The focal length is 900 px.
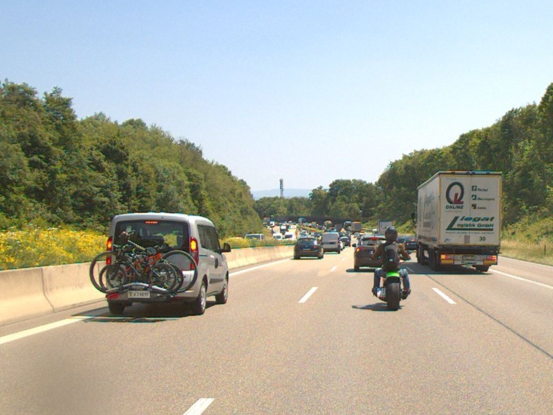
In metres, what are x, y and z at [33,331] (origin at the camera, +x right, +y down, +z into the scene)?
(-3.63, 1.80, 14.10)

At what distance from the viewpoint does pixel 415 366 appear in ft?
33.5

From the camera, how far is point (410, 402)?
8005 mm

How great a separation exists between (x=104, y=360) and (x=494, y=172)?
26564 mm

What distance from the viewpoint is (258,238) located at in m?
57.3

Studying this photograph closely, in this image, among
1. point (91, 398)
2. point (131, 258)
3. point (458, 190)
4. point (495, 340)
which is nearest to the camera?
point (91, 398)

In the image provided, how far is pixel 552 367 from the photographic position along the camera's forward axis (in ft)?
32.7

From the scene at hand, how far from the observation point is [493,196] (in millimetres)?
35183

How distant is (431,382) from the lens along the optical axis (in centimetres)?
902

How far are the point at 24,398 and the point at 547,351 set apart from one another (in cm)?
653

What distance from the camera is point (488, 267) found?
37967 mm

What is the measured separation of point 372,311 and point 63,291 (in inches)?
242

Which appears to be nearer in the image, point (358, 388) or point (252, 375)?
point (358, 388)

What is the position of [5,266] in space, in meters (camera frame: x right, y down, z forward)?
(-4.66, 0.98, 16.25)

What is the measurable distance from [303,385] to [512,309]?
10059 millimetres

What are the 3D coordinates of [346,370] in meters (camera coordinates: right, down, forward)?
(0.77, 1.73, 9.94)

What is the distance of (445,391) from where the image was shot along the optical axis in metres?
8.60

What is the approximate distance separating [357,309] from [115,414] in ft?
35.4

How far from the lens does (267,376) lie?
9672mm

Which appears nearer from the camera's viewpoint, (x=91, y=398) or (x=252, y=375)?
(x=91, y=398)

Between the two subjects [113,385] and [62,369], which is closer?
[113,385]

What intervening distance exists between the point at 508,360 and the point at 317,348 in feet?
8.60

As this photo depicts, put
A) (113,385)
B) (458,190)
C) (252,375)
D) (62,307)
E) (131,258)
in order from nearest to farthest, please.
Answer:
(113,385), (252,375), (131,258), (62,307), (458,190)
